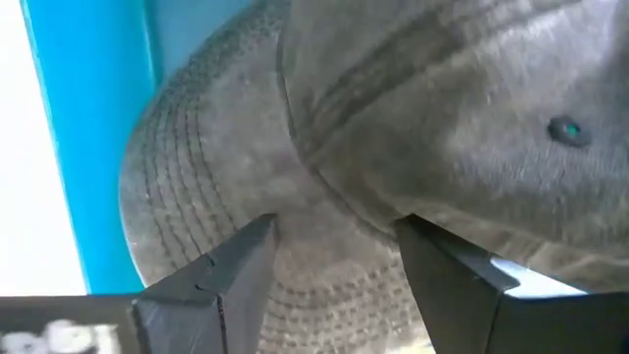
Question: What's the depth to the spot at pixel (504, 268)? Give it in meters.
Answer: 0.067 m

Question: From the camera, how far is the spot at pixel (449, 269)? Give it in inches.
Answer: 3.0 in

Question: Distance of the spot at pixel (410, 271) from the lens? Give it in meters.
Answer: 0.097 m

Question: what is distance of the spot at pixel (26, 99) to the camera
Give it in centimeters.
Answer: 16.0 cm

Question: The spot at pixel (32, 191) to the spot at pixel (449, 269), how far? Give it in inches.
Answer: 8.2 in

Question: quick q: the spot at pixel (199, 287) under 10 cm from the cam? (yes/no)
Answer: yes

